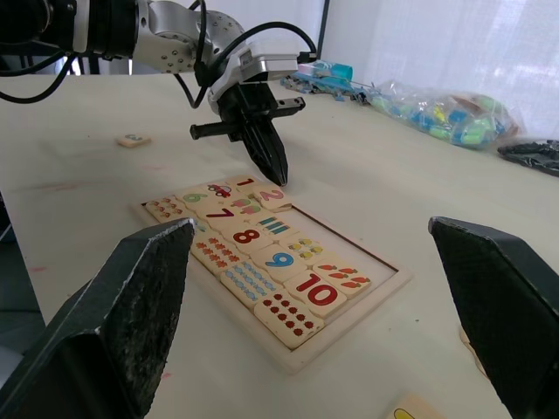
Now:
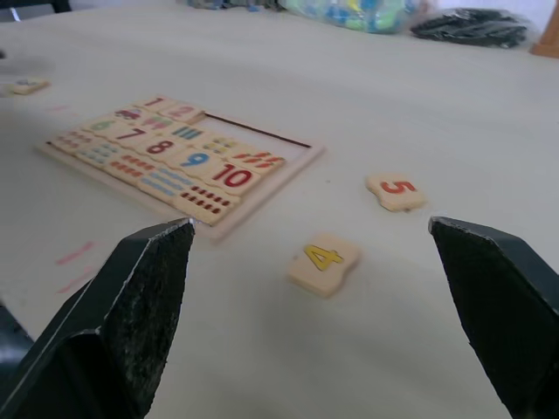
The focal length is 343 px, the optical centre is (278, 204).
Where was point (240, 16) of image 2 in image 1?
[328, 104]
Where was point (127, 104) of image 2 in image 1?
[220, 179]
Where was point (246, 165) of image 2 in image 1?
[331, 280]
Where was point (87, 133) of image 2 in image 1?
[179, 204]
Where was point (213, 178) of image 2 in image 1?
[297, 288]
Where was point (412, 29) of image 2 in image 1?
[500, 150]
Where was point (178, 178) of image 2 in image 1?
[262, 279]
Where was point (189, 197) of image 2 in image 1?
[271, 307]
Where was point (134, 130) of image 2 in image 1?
[224, 210]
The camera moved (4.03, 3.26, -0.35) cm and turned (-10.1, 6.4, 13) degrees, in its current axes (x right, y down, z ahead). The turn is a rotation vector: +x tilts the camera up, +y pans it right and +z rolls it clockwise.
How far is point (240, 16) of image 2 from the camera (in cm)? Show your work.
Match in image 1: (328, 104)
Lens distortion: small
Without the rotation = (328, 104) rotated by (10.1, -6.4, -13) degrees = (259, 30)
Parallax in x = 259 - 240 = 19 px
Pixels from centre = 259 - 278 = -19 px
Depth = (focal length · move right - pixels from centre · move ahead) / parallax = (343 · 4.03 - (-19) · (-0.35)) / 19 = (1382.29 - 6.65) / 19 = 1375.64 / 19 = 72.4 cm
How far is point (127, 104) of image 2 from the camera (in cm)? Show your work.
Match in image 1: (220, 179)
Lens distortion: small
Without the rotation = (220, 179) rotated by (10.1, -6.4, -13) degrees = (166, 135)
Parallax in x = 166 - 127 = 39 px
Pixels from centre = 166 - 278 = -112 px
Depth = (focal length · move right - pixels from centre · move ahead) / parallax = (343 · 4.03 - (-112) · (-0.35)) / 39 = (1382.29 - 39.2) / 39 = 1343.09 / 39 = 34.4 cm
